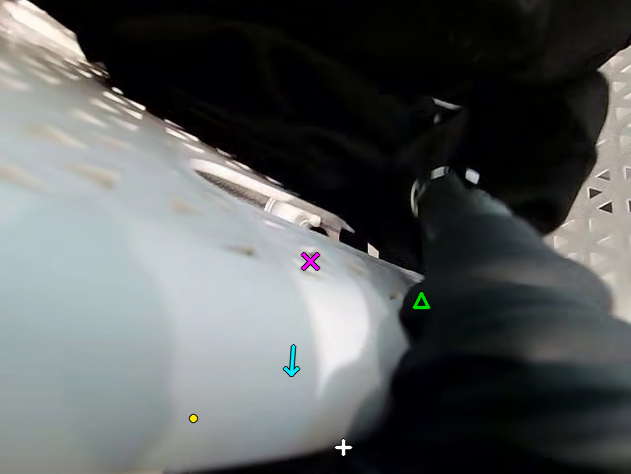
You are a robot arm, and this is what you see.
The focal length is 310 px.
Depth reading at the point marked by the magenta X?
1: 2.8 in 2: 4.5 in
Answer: 1
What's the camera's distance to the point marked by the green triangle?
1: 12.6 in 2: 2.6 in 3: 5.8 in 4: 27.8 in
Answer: 2
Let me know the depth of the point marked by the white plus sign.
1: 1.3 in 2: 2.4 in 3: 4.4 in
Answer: 2
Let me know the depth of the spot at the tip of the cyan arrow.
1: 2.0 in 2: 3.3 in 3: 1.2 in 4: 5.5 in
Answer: 1
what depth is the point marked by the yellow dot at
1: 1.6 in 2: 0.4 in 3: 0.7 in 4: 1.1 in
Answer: 1
